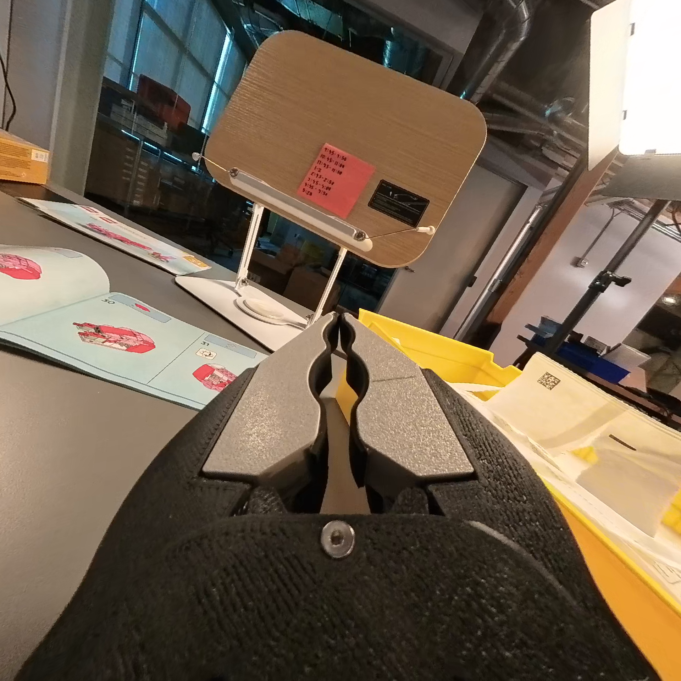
Kindly provide the distance between the spot at column 493, row 187 and the wooden book stand seen at column 342, row 121. Answer: 4089 millimetres
What distance separates the dark table seen at column 73, row 460 from the pink sticky note seen at column 335, row 178? Answer: 384 millimetres
Compute the depth of the dark table seen at column 73, row 460 in camera coordinates. Answer: 142 millimetres
